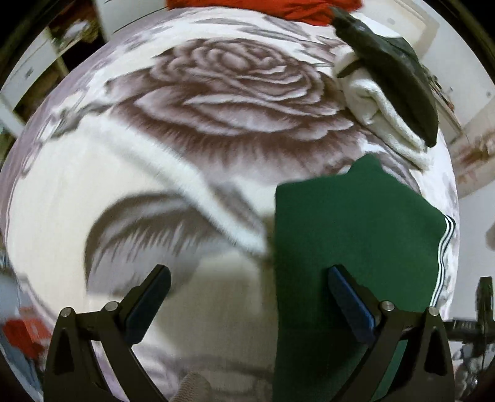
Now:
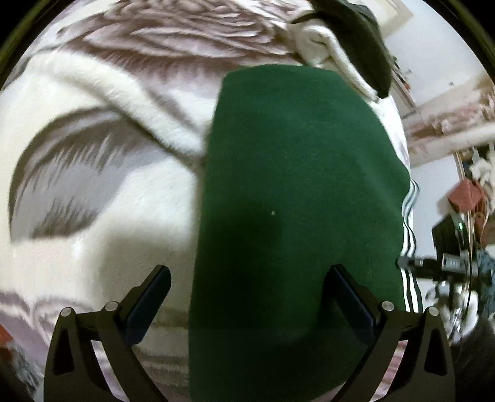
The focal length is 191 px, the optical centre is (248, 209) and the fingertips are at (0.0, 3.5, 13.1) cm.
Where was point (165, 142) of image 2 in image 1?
[232, 239]
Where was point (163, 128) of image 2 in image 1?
[230, 228]
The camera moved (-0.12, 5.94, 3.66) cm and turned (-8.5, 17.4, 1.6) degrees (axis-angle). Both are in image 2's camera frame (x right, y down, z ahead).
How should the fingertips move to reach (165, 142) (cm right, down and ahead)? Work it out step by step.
Match in image 1: (232, 239)
Lens distortion: too large to triangulate
Depth by eye ≈ 14.3 cm
Right of the camera ≈ -7.0 cm
Down from the camera ≈ -5.7 cm
From the fingertips = (right, down, depth) - fingertips = (-7.0, -5.7, 14.3) - (0.0, 3.5, 13.1) = (-7.0, -9.2, 1.2) cm
If I closed now, would that point be between the fingertips? no
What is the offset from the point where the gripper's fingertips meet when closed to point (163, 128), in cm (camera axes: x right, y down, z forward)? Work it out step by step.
Match in image 1: (230, 228)
Lens distortion: too large to triangulate
Depth by eye ≈ 13.7 cm
Right of the camera ≈ -7.1 cm
Down from the camera ≈ -6.8 cm
From the fingertips = (right, down, depth) - fingertips = (-7.1, -6.8, 13.7) - (0.0, 3.5, 13.1) = (-7.1, -10.3, 0.6) cm
If I closed now, would that point be between the fingertips? no
